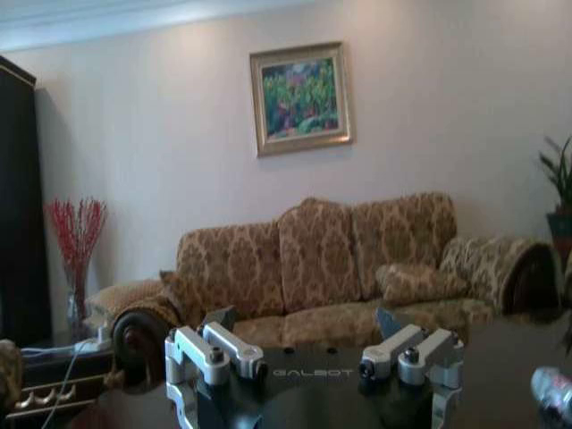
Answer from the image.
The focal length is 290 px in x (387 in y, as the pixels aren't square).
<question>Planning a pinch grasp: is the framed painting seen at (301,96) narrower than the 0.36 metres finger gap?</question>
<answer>No.</answer>
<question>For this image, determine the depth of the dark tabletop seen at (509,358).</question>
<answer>76.8 centimetres.</answer>
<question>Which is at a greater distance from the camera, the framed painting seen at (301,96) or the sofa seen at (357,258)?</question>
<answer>The framed painting.</answer>
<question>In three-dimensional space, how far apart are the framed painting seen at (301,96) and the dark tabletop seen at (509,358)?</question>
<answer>199.5 centimetres.</answer>
